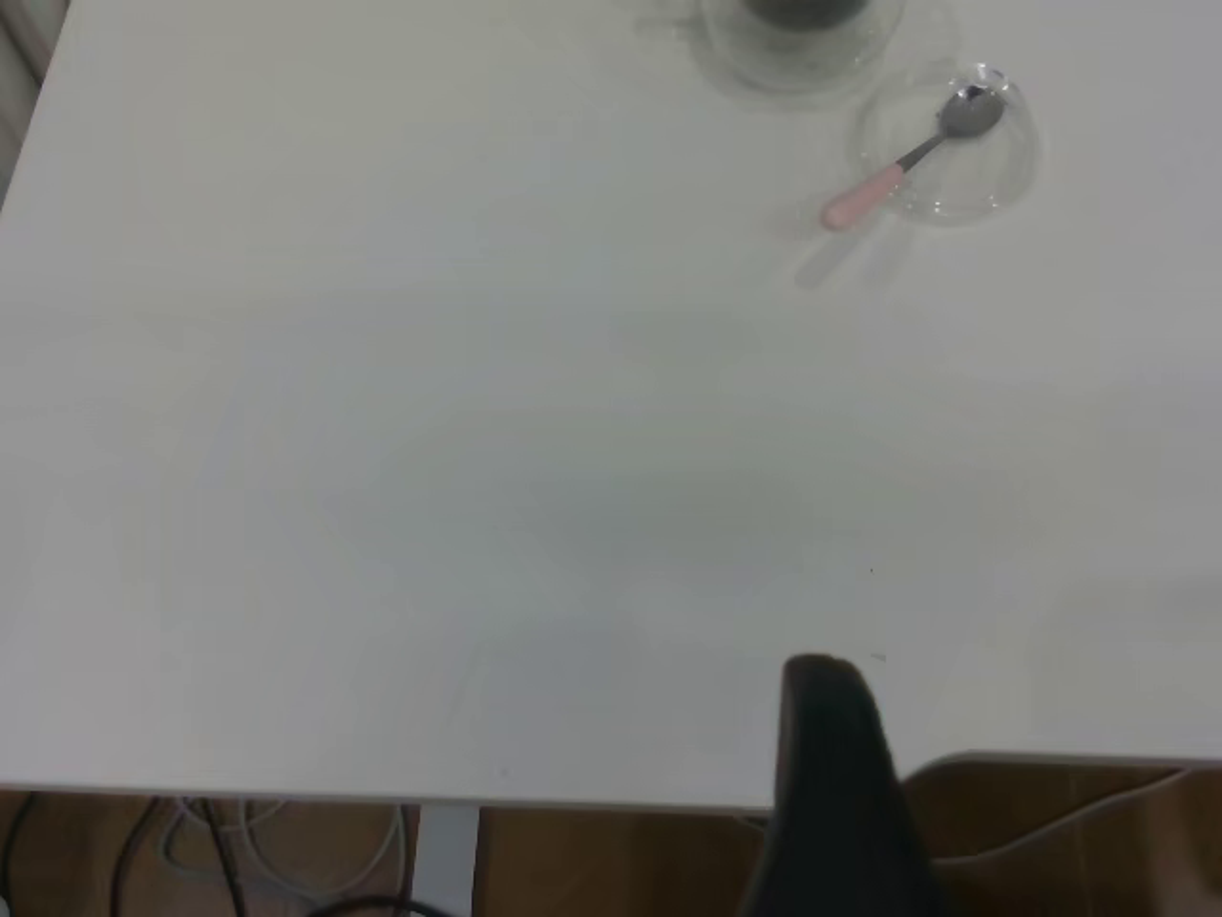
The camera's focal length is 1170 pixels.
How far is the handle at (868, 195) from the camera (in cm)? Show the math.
Actual span: about 4.8 cm
Endpoints: (824, 225), (903, 172)
Span in the image = sqrt((903 - 824)^2 + (225 - 172)^2) = 95 px
Distance = focal length * actual span / span in the image = 1170 * 4.8 / 95 = 59.1 cm
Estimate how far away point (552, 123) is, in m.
0.587
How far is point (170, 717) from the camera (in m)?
0.463
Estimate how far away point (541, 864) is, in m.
1.150
